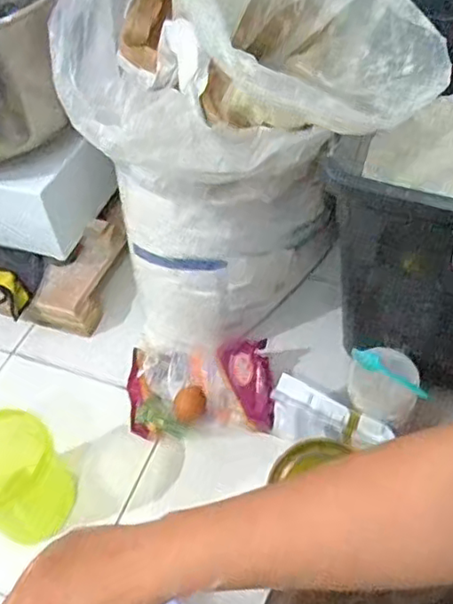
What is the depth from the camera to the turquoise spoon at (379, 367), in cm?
76.3
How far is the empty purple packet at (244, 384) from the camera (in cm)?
87.4
